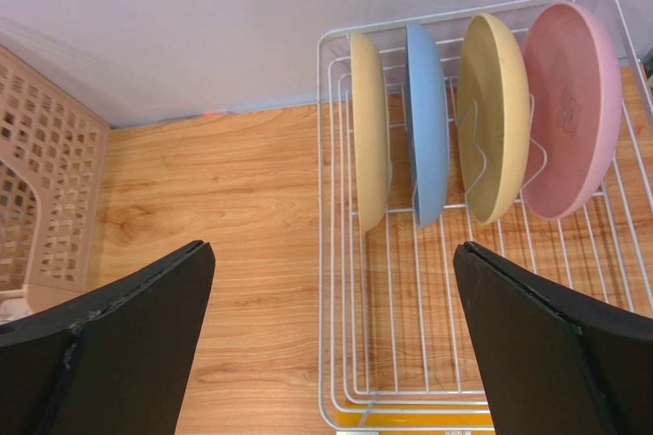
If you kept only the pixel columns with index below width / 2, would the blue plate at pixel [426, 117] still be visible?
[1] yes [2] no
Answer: [2]
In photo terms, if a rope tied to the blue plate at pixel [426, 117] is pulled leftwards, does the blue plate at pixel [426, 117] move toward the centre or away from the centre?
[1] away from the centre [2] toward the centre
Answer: [2]
